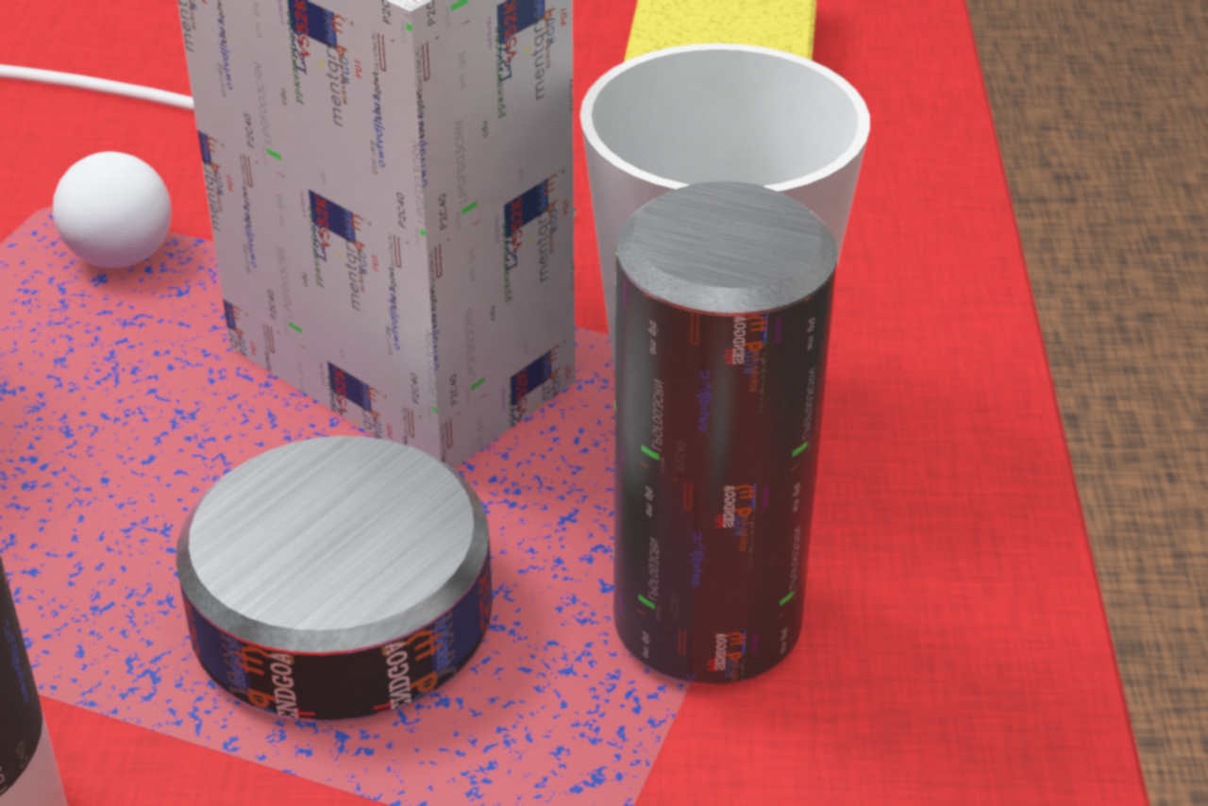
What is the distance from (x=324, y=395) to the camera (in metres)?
0.622

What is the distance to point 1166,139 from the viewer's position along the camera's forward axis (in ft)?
7.748

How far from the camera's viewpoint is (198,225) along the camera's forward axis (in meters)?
0.706

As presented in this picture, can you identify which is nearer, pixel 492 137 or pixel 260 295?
pixel 492 137

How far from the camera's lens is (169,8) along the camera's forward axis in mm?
831

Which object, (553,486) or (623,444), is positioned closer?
(623,444)

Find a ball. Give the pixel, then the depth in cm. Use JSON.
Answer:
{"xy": [111, 209], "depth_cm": 65.7}

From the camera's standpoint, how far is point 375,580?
0.515m

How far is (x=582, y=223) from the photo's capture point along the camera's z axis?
707mm

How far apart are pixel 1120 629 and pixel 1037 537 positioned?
1206mm

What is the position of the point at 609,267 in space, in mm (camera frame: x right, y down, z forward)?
(2, -39, 564)

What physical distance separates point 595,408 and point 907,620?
12.9cm

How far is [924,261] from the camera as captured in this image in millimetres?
689

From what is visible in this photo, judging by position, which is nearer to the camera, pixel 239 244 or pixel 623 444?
pixel 623 444

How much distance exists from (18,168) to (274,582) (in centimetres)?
29.1

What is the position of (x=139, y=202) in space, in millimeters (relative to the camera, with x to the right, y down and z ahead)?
(-157, -68, 661)

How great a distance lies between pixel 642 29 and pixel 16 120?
24.7cm

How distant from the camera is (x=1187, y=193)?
7.449 ft
